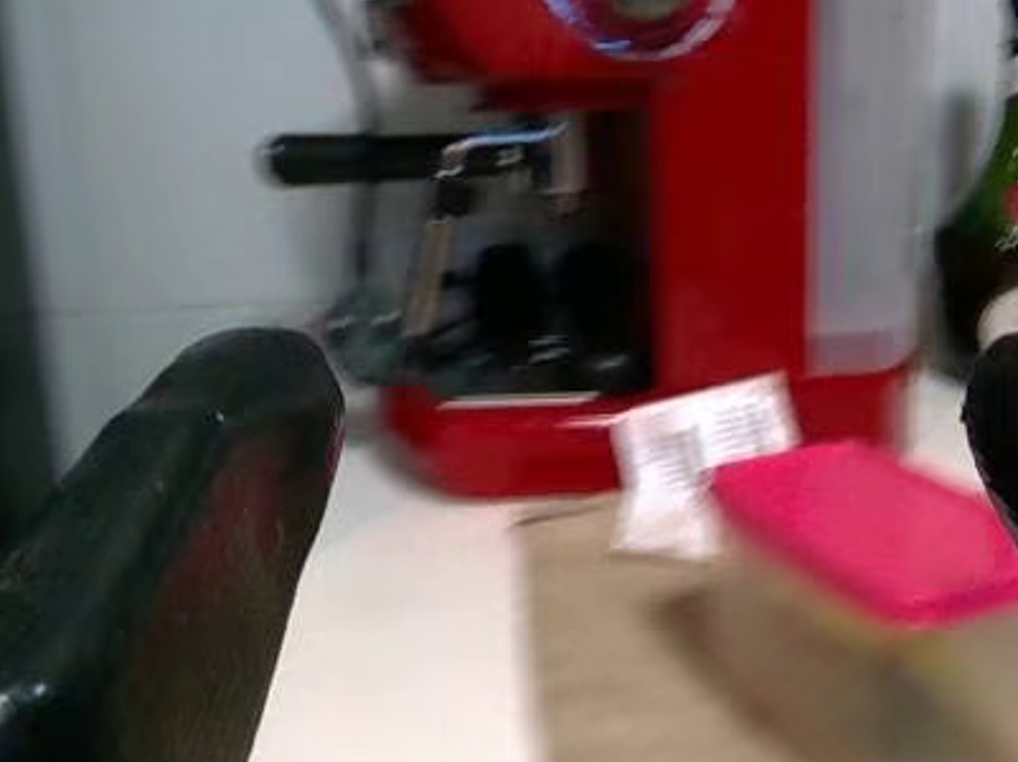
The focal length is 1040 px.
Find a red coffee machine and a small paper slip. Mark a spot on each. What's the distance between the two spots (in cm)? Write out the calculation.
Red coffee machine: pixel (684, 41), depth ≈ 43.1 cm
Small paper slip: pixel (674, 440), depth ≈ 45.5 cm
Offset across the image ≈ 16.9 cm
Depth offset = 45.5 − 43.1 = 2.4 cm
Distance = √(offset across the image² + depth offset²) = √(16.9² + 2.4²) = 17.1 cm
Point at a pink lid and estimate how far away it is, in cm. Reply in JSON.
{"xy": [915, 549], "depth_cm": 26.4}
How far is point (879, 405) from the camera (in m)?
0.471
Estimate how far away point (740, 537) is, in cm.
29.1
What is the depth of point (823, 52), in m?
0.440
